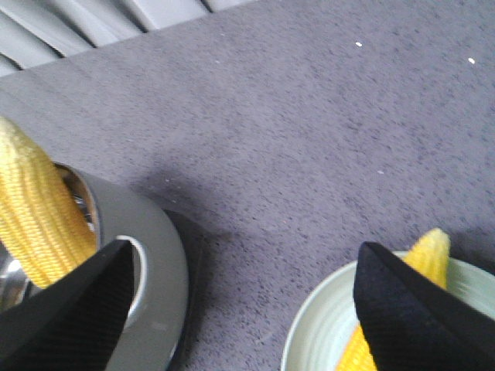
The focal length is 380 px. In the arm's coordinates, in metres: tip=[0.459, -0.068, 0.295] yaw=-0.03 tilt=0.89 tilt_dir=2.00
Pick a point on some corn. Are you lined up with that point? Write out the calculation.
Corn: pixel (45, 232)
Spot straight below the gripper: (380, 316)
Gap right in the image ≈ -0.252 m
Gap up in the image ≈ 0.064 m
Image right, in the arm's axes = (cos(yaw), sin(yaw)) = (cos(-0.03), sin(-0.03)) = (1.000, -0.030)
Image up, in the arm's axes = (-sin(yaw), cos(yaw)) = (0.030, 1.000)
Move = gap right * image right + gap up * image up = -0.252 * (1.000, -0.030) + 0.064 * (0.030, 1.000) = (-0.250, 0.072) m
Target = tip + move = (0.459, -0.068) + (-0.250, 0.072) = (0.209, 0.004) m
Distance to move = sqrt((-0.250)^2 + 0.072^2) = 0.260 m
Lined up (within 0.02 m)? 0.260 >= 0.02, so no
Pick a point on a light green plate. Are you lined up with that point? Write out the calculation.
Light green plate: pixel (323, 325)
Spot straight below the gripper: (380, 316)
Gap right in the image ≈ -0.043 m
Gap up in the image ≈ -0.007 m
Image right, in the arm's axes = (cos(yaw), sin(yaw)) = (cos(-0.03), sin(-0.03)) = (1.000, -0.030)
Image up, in the arm's axes = (-sin(yaw), cos(yaw)) = (0.030, 1.000)
Move = gap right * image right + gap up * image up = -0.043 * (1.000, -0.030) + (-0.007) * (0.030, 1.000) = (-0.043, -0.006) m
Target = tip + move = (0.459, -0.068) + (-0.043, -0.006) = (0.416, -0.074) m
Distance to move = sqrt((-0.043)^2 + (-0.006)^2) = 0.043 m
Lined up (within 0.02 m)? 0.043 >= 0.02, so no
